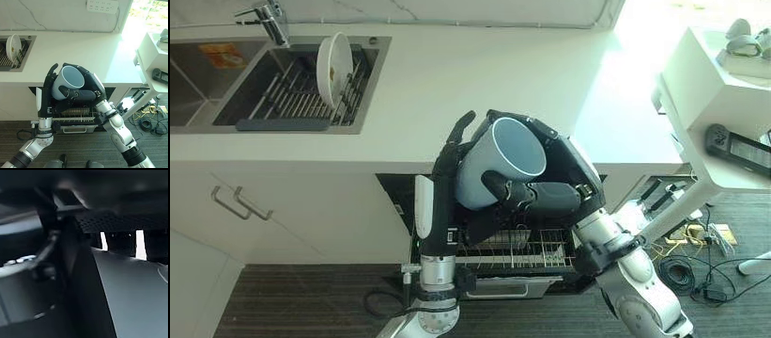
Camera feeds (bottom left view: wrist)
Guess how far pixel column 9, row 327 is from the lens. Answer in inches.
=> roughly 2.4 in
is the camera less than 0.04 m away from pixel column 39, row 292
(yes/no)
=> no
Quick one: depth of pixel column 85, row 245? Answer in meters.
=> roughly 0.077 m
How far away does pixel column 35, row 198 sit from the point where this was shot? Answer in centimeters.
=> roughly 6.5 cm
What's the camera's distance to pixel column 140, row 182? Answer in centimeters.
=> roughly 5.3 cm
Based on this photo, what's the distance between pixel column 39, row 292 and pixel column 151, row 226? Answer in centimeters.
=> roughly 5.0 cm
